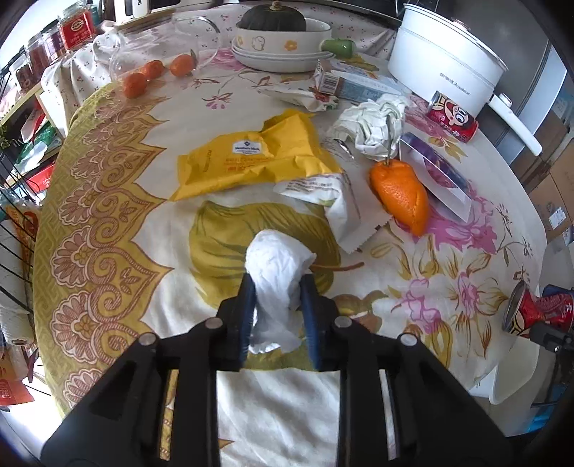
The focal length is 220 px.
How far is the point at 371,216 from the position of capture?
0.533 feet

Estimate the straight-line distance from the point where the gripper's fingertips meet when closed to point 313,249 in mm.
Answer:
36

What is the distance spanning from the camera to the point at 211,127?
20.1cm

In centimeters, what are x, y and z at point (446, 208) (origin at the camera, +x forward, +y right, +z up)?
(17.2, 16.8, 1.8)

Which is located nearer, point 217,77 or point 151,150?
point 151,150

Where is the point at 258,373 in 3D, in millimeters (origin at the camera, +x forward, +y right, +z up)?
(108, -11, -85)

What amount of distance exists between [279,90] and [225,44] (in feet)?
0.853

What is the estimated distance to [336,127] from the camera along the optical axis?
8.06 inches

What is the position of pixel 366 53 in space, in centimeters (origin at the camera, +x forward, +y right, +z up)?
(37.8, 21.5, 41.7)

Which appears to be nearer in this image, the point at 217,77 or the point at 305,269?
the point at 305,269

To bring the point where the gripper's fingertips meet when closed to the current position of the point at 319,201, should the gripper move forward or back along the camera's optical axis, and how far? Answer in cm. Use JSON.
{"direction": "forward", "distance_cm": 2.1}

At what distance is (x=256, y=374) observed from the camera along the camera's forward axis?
10.7cm

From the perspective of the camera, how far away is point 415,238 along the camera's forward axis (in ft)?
0.521

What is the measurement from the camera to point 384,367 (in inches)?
2.51

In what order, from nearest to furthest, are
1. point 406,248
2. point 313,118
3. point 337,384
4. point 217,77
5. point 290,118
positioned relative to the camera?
point 337,384 → point 406,248 → point 290,118 → point 313,118 → point 217,77

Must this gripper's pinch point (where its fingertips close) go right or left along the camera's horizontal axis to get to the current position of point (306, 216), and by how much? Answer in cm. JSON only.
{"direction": "right", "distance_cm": 2.1}

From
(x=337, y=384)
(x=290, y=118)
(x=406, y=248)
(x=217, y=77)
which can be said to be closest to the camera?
(x=337, y=384)

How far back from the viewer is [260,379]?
0.106m

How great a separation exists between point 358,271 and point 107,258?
0.608ft

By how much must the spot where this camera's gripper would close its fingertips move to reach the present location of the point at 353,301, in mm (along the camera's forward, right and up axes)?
(2, 50, -14)

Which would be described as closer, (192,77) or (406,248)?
(406,248)

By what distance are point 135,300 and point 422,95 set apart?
0.468 metres

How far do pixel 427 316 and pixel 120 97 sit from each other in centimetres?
46.2

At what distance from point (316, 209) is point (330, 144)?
0.194 feet

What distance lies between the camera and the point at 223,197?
6.36 inches

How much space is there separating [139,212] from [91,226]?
0.172 ft

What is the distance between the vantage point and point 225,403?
0.314 feet
